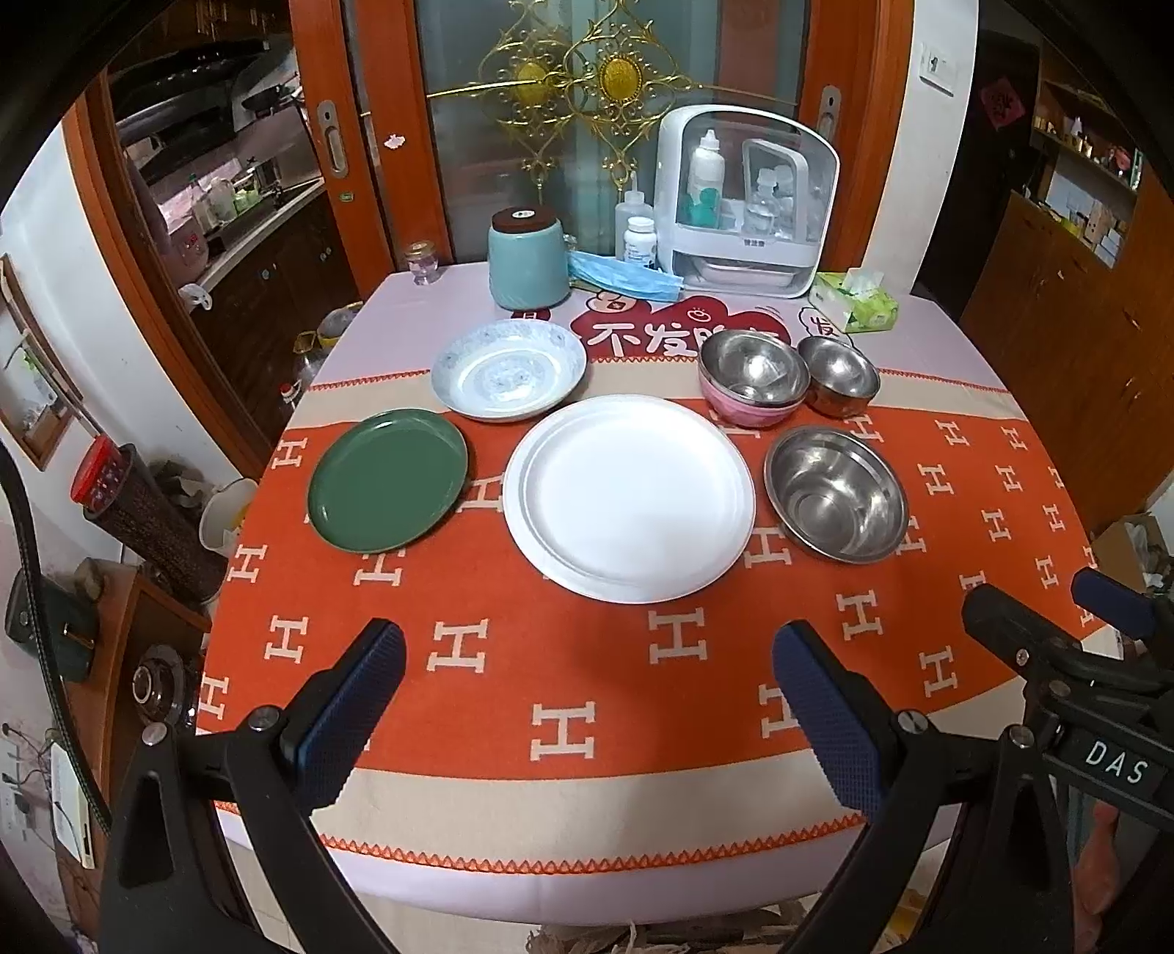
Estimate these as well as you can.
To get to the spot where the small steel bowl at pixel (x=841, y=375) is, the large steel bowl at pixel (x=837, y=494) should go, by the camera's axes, 5.5 centimeters right, 14.3 centimeters up and 6.4 centimeters forward.
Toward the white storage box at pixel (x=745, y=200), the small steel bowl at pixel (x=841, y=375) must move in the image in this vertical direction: up.
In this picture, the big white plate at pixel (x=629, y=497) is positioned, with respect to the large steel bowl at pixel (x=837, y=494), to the left.
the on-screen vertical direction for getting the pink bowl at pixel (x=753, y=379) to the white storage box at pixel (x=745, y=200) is up
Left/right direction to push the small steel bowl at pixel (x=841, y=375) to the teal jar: left.
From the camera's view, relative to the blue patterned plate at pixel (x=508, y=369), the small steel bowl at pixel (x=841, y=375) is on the right.
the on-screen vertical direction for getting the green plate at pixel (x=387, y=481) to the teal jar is up
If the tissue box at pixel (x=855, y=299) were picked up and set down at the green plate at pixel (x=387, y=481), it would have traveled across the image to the left.
